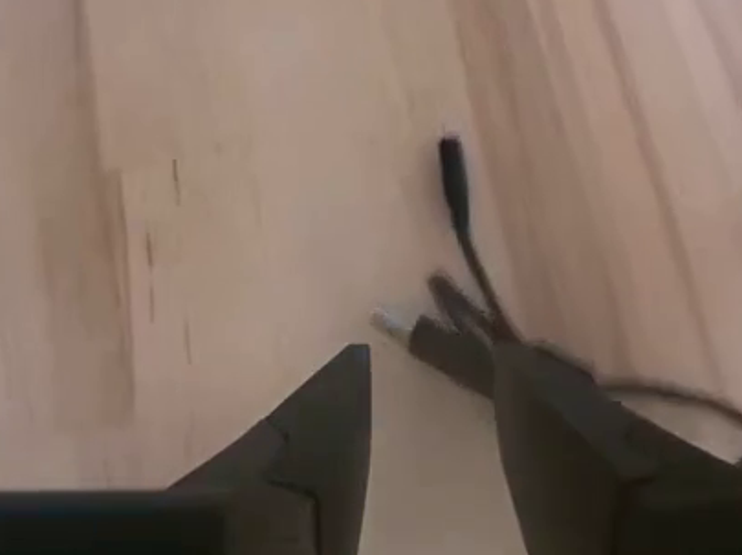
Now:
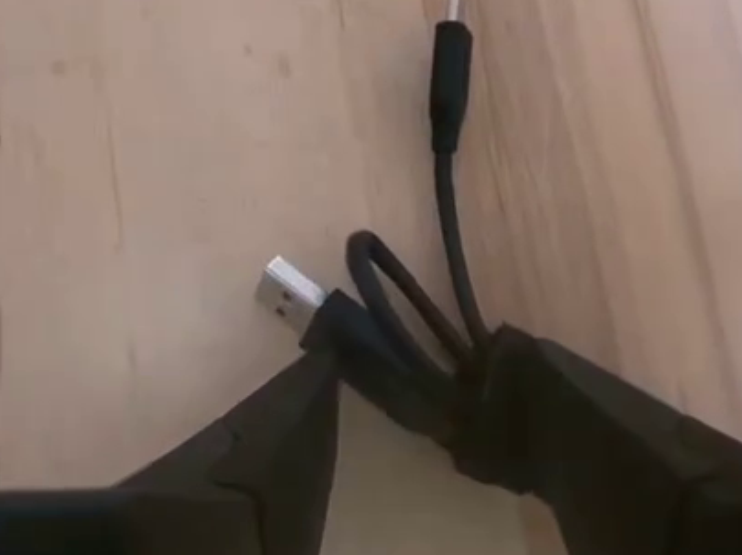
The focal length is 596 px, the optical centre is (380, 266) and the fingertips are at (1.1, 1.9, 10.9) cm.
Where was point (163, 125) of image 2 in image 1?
[294, 191]
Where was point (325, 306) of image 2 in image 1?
[416, 329]
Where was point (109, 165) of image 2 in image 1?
[256, 218]
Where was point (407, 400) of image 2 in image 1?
[475, 371]
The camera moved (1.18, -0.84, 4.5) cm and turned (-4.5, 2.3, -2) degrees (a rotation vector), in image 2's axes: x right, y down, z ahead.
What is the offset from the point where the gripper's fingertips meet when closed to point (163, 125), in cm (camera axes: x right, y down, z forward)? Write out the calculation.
Match in image 1: (294, 191)
Lens distortion: small
Without the rotation = (294, 191) rotated by (4.5, -2.3, 2) degrees = (272, 139)
Disparity in x = 272 − 163 = 109 px
Pixels from centre = 272 − 380 = -108 px
Depth = (focal length × move right − pixels from centre × move ahead) ÷ disparity = (596 × 1.18 − (-108) × 4.5) ÷ 109 = (703.28 − (-486)) ÷ 109 = 1189.28 ÷ 109 = 10.9 cm
Right of the camera = (x − centre x) × depth ÷ focal length = (163 − 380) × 10.9 ÷ 596 = -4.0 cm
Down from the camera = (y − centre y) × depth ÷ focal length = (125 − 266) × 10.9 ÷ 596 = -2.6 cm
From the fingertips = (right, down, depth) − fingertips = (-4.0, -2.6, 10.9) − (1.1, 1.9, 10.9) = (-5.1, -4.5, 0.0) cm
Would closing now pinch that exact spot? no
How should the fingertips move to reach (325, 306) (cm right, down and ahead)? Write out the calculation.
Match in image 1: (416, 329)
Lens distortion: small
Without the rotation = (416, 329) rotated by (4.5, -2.3, 2) degrees = (391, 283)
Disparity in x = 391 − 325 = 66 px
Pixels from centre = 391 − 380 = 11 px
Depth = (focal length × move right − pixels from centre × move ahead) ÷ disparity = (596 × 1.18 − 11 × 4.5) ÷ 66 = (703.28 − 49.5) ÷ 66 = 653.78 ÷ 66 = 9.9 cm
Right of the camera = (x − centre x) × depth ÷ focal length = (325 − 380) × 9.9 ÷ 596 = -0.9 cm
Down from the camera = (y − centre y) × depth ÷ focal length = (306 − 266) × 9.9 ÷ 596 = 0.7 cm
From the fingertips = (right, down, depth) − fingertips = (-0.9, 0.7, 9.9) − (1.1, 1.9, 10.9) = (-2.0, -1.2, -1.0) cm
Would closing now pinch that exact spot? maybe
